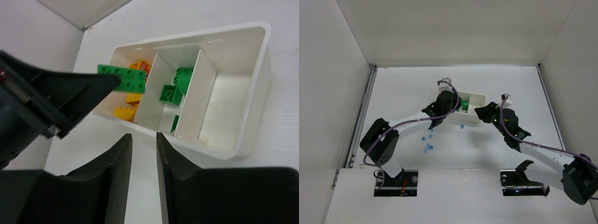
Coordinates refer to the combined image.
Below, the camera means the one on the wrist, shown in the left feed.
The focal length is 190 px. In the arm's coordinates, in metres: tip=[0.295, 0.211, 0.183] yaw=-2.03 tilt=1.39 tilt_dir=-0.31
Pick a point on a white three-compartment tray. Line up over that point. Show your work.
White three-compartment tray: pixel (255, 93)
Going straight down, the gripper lands at: (223, 164)
Offset right in the picture ≈ 0.074 m
Offset up in the picture ≈ 0.047 m
Picture right, in the arm's axes = (cos(yaw), sin(yaw)) = (cos(-2.03), sin(-2.03)) = (-0.443, -0.896)
Picture up, in the arm's axes = (-sin(yaw), cos(yaw)) = (0.896, -0.443)
Move = offset right × picture right + offset up × picture up = 0.074 × (-0.443, -0.896) + 0.047 × (0.896, -0.443) = (0.009, -0.087) m
Goal = tip + move = (0.295, 0.211) + (0.009, -0.087) = (0.304, 0.124) m
Length of the move = √(0.009² + (-0.087)²) = 0.087 m
Lined up before moving (within 0.02 m)? 0.087 ≥ 0.02, so no
